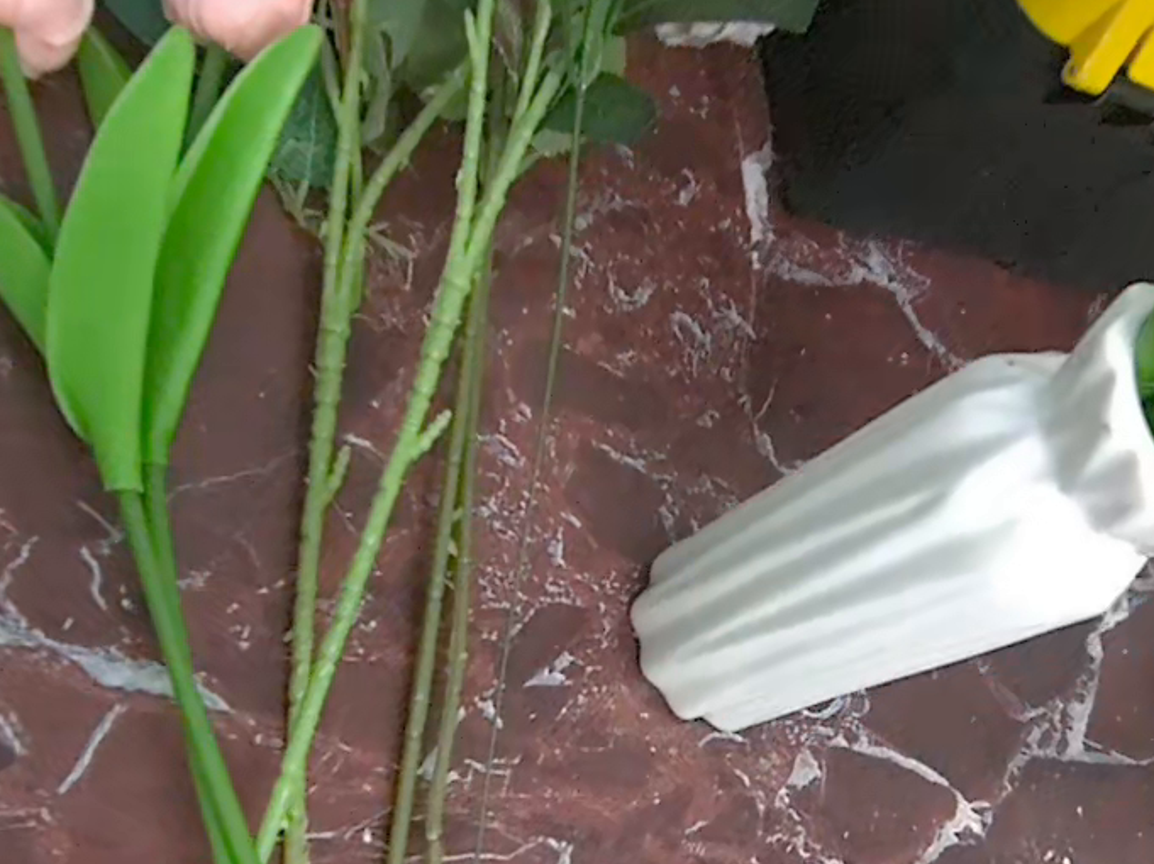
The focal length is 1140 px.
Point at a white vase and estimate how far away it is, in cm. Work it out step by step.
Position in the image: (980, 517)
Edges: (874, 421), (982, 651)
Apparent size = sqrt((982 - 874)^2 + (651 - 421)^2) = 254 px
Actual size ≈ 5.6 cm
Distance = focal length * actual size / apparent size = 1140 * 5.6 / 254 = 25.1 cm
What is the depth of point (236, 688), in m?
0.286
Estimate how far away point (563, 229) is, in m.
0.377
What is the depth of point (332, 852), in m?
0.288
